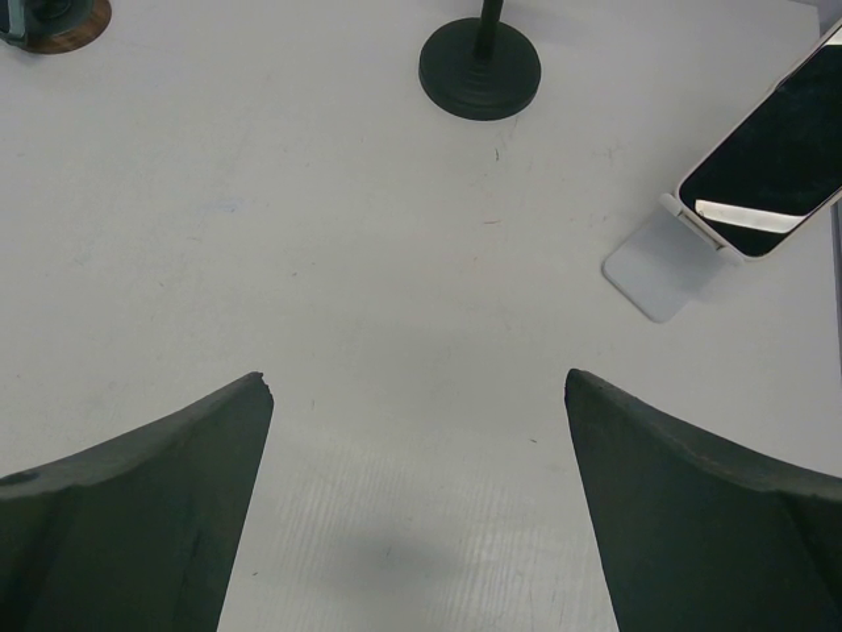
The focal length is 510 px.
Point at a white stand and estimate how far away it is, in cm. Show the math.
Position in the image: (662, 266)
Opposite edges: (635, 233), (698, 292)
Size in the image = √((698 - 635)² + (292 - 233)²) = 86 px
Physical size ≈ 6.6 cm
Distance = focal length × physical size / size in the image = 510 × 6.6 / 86 = 39.1 cm
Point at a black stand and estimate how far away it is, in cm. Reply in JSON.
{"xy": [480, 65], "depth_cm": 45.4}
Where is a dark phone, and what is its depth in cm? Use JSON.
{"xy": [772, 174], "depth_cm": 31.5}
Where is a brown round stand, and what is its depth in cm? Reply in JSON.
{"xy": [80, 36], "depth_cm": 46.2}
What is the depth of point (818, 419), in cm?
36.8
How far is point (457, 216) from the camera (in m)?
0.42
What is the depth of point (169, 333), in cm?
36.9
